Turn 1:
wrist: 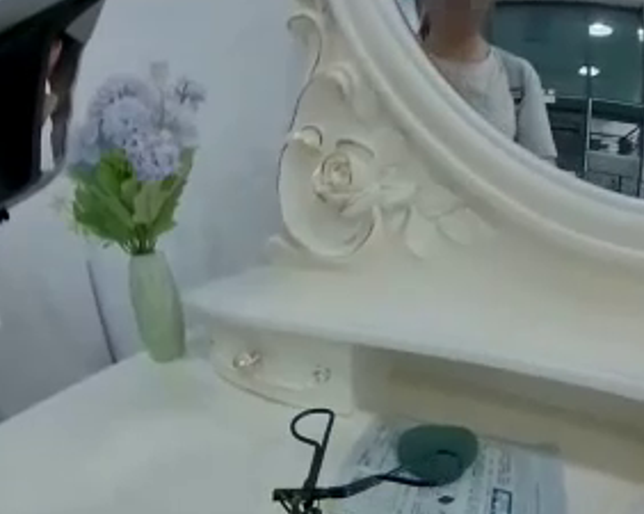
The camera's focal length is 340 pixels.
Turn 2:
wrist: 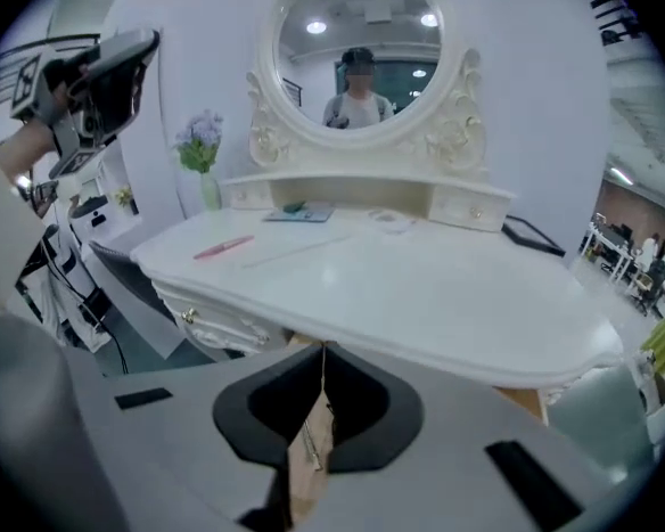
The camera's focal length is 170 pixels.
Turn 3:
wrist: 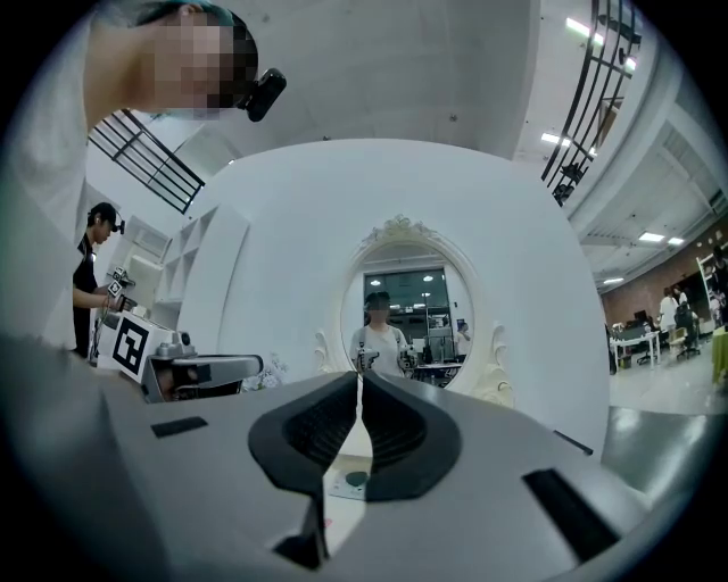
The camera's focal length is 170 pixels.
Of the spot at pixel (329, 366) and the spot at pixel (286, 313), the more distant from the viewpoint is the spot at pixel (286, 313).
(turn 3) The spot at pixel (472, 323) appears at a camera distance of 500mm.
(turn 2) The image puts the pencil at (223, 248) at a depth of 266mm.
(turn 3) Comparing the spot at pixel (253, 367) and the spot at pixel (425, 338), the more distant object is the spot at pixel (425, 338).
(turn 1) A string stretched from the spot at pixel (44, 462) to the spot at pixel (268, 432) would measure 201mm.
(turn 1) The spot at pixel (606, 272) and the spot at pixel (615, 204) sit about 53mm from each other.
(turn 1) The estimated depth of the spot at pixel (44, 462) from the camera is 209mm.
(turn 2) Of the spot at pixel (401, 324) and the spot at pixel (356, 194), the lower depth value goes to the spot at pixel (401, 324).
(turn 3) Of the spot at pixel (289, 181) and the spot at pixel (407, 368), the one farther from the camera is the spot at pixel (289, 181).
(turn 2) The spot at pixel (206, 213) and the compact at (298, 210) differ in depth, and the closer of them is the compact at (298, 210).
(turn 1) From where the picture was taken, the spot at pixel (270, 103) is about 403mm away.
